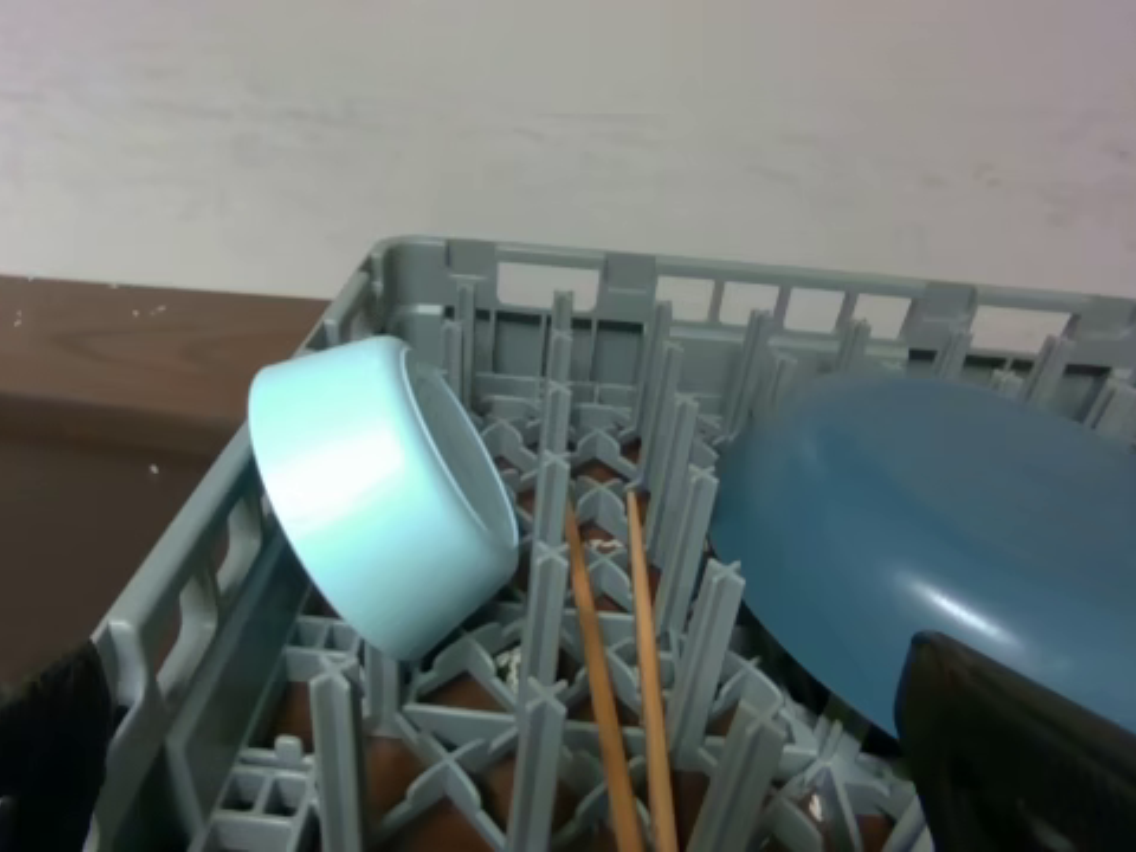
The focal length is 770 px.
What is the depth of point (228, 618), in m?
0.244
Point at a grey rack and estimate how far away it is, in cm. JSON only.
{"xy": [590, 379], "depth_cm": 48.6}
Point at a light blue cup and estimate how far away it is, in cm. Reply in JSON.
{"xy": [379, 474], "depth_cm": 23.1}
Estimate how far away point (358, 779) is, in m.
0.209
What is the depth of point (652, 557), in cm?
35.6
